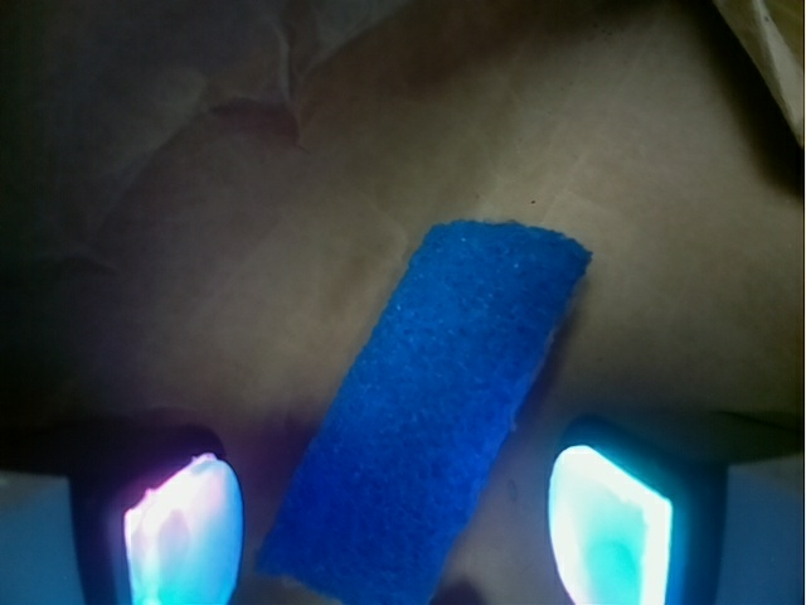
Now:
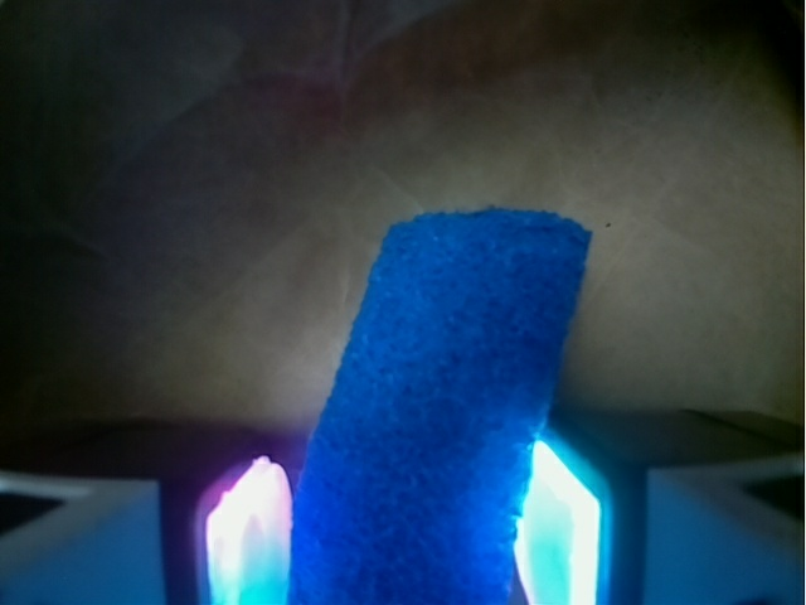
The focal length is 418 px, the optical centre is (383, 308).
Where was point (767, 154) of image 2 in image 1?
[674, 120]
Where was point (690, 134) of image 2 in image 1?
[600, 113]
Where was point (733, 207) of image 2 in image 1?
[642, 172]
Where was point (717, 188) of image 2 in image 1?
[626, 157]
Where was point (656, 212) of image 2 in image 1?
[572, 185]
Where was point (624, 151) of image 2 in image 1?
[541, 137]
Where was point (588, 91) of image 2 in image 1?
[508, 89]
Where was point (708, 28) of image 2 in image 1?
[616, 13]
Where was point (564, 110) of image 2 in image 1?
[488, 108]
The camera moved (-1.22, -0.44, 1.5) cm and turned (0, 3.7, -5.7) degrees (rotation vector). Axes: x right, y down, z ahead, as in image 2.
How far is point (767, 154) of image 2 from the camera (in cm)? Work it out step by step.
Same point in image 1: (674, 120)
Lens distortion: too large to triangulate
Depth ≈ 6.6 cm
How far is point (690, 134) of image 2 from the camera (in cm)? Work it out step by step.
Same point in image 1: (600, 113)
Lens distortion: too large to triangulate
Depth ≈ 6.9 cm
